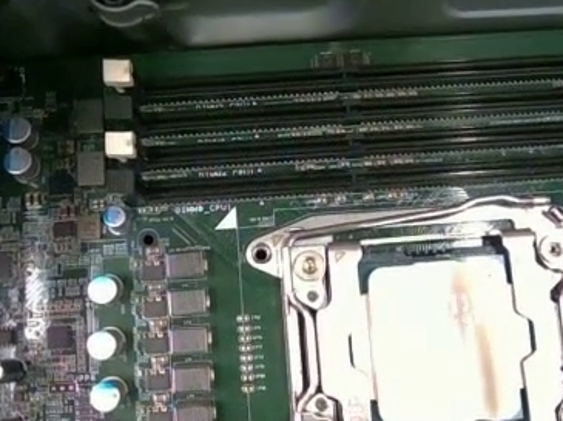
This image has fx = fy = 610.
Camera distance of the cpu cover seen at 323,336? 0.166 m
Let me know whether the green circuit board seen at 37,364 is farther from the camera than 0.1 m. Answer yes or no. Yes
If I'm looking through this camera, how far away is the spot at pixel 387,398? 0.162 m
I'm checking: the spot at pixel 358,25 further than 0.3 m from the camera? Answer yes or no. No
